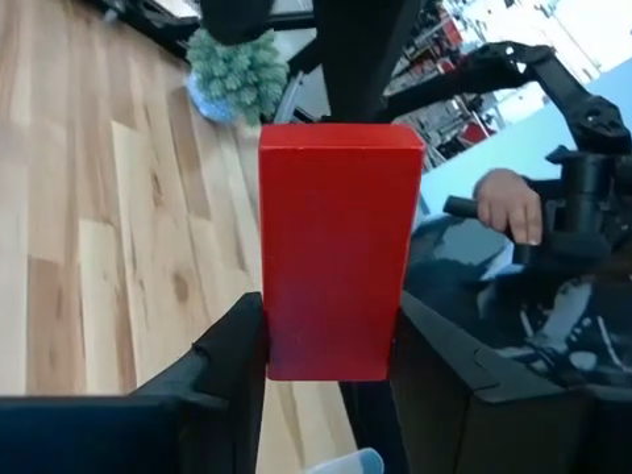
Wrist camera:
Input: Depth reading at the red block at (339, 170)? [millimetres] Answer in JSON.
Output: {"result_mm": 78}
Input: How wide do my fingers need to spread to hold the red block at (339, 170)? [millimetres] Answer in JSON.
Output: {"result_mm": 29}
